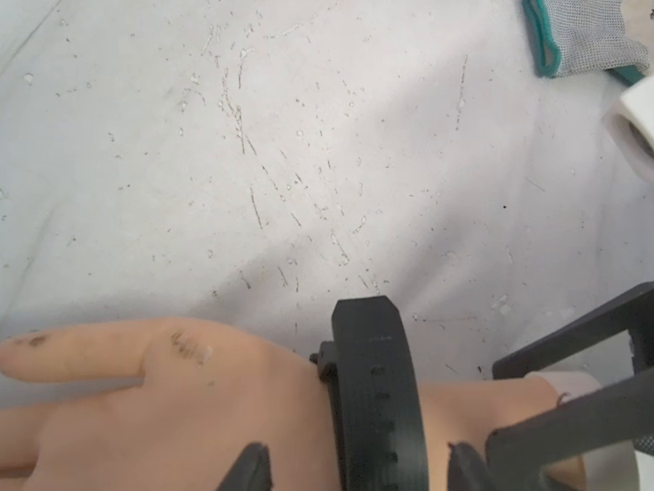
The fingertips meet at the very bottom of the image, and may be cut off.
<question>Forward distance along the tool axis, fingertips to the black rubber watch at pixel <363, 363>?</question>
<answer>It's 1.4 inches.</answer>
